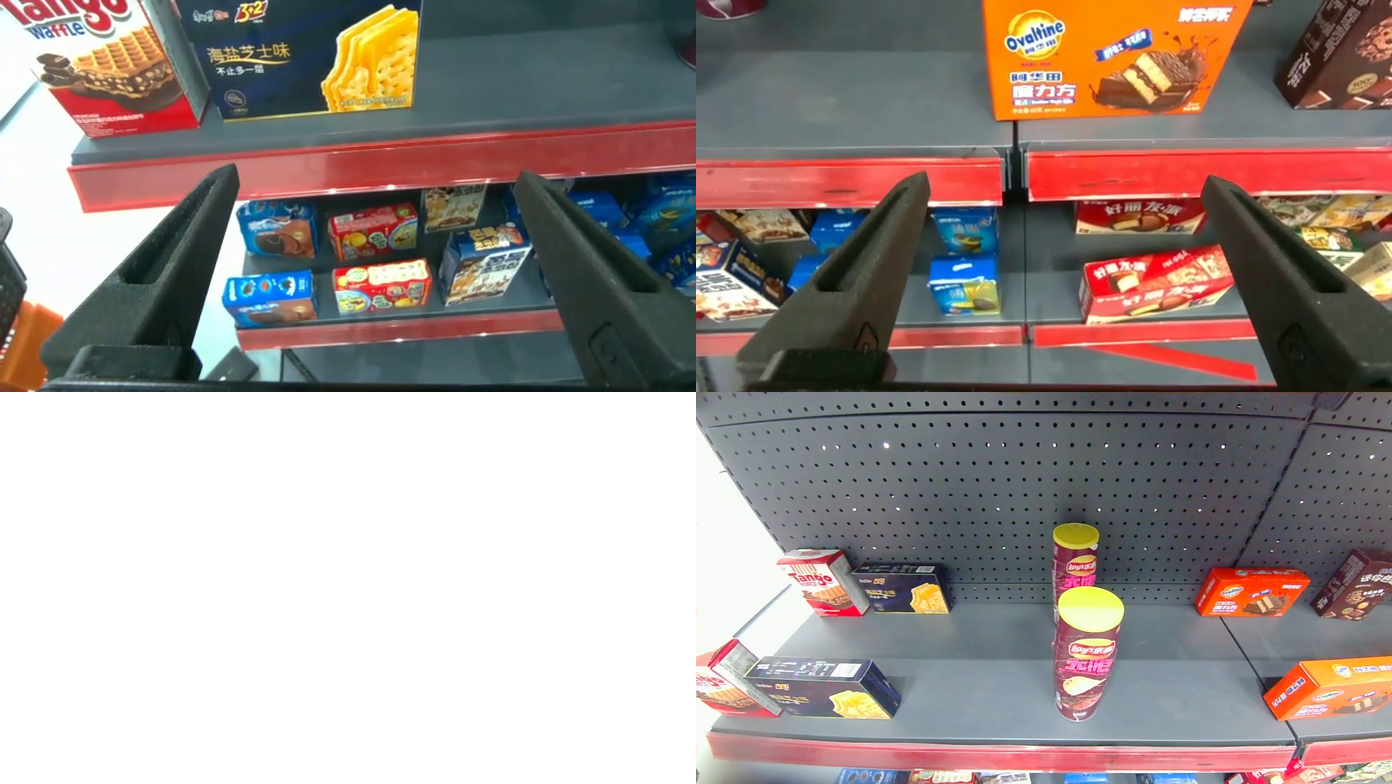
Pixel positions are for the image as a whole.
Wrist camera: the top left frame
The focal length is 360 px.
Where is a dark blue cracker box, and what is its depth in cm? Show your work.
Pixel: (304, 54)
Endpoints: (198, 60), (415, 60)
Size in the image = 415 - 198 = 217 px
Physical size ≈ 15.0 cm
Distance = focal length · physical size / size in the image = 360 · 15.0 / 217 = 24.9 cm
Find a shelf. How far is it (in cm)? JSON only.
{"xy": [436, 158], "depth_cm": 27.1}
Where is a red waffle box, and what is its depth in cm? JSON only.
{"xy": [109, 66], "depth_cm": 24.3}
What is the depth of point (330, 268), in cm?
60.7
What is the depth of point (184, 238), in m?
0.091
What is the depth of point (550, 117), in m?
0.276
